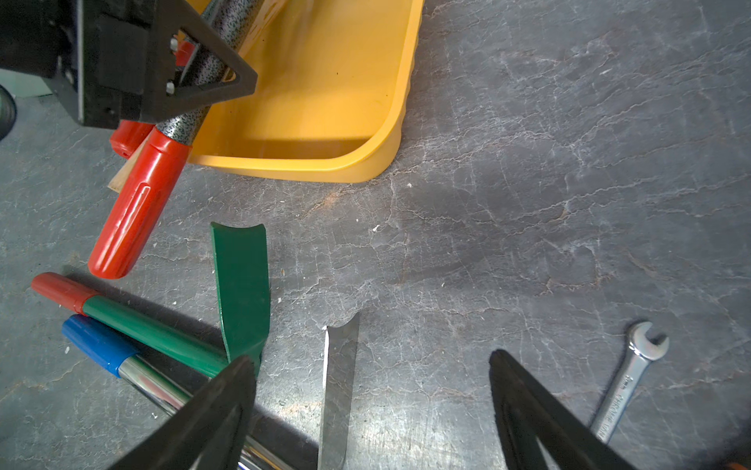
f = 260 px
**Question:** Find the gripper displacement, left-right and up-down in the camera view, that aligns it with the red grip at pixel 155,173. Answer in a sentence.
**Answer:** Translate 15.1 centimeters to the left and 3.7 centimeters up.

**Question:** so is the small wrench left of the tool tip or what
**Answer:** No

**Question:** Compute the depth of the small wrench in camera coordinates. Tell me briefly.
**Answer:** Roughly 16.9 centimeters from the viewpoint.

**Question:** Estimate how much forward motion is left before the fingertips come level with the red grip at pixel 155,173. Tell me briefly.
**Answer:** The red grip at pixel 155,173: 11.6 centimeters.

